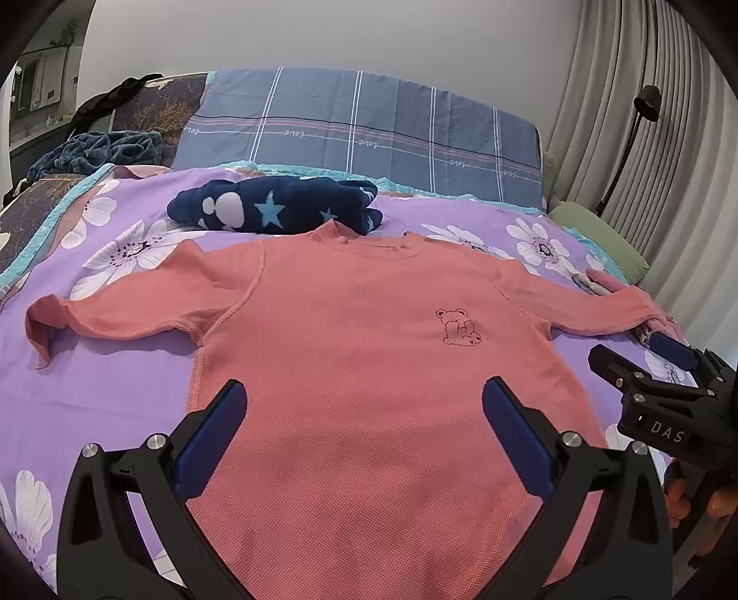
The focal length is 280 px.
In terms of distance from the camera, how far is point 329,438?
0.182 m

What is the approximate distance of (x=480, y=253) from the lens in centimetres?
42.0

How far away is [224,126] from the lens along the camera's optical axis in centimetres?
72.8

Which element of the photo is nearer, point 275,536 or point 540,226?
point 275,536

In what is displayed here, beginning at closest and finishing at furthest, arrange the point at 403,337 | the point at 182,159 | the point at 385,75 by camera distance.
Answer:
1. the point at 403,337
2. the point at 182,159
3. the point at 385,75

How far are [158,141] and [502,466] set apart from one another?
4.077 feet

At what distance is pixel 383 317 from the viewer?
290 mm

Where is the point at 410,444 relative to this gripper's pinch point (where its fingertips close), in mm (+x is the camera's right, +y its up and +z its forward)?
(33, -71, 58)

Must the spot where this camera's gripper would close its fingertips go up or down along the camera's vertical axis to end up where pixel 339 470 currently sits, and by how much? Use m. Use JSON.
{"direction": "down", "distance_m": 0.079}

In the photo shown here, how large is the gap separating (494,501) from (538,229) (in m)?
0.799

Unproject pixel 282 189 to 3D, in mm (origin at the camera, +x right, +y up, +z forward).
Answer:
(-127, 169, 397)

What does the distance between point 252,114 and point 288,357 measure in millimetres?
922

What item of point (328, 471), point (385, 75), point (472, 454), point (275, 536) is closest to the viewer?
point (275, 536)

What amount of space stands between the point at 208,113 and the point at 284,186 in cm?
70.8

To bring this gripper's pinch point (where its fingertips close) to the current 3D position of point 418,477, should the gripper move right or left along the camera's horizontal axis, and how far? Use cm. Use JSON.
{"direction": "right", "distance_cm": 3.6}

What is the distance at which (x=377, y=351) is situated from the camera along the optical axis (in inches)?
10.07

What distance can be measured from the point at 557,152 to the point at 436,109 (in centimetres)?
87.8

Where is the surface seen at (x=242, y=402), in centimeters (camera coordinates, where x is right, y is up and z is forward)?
(-5.1, -4.2, 10.3)

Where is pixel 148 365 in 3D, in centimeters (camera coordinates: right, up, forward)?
(-18.9, -5.7, 18.9)

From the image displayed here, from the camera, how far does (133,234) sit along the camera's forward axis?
14.34 inches

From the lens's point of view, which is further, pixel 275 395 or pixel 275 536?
pixel 275 395

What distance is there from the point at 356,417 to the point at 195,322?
160 mm

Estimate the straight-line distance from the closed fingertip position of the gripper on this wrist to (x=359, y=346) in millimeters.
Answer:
125

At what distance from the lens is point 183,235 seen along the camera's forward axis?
1.243 ft

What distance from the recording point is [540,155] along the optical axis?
1.041m

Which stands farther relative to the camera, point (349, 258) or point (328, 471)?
point (349, 258)

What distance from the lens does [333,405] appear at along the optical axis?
8.01 inches
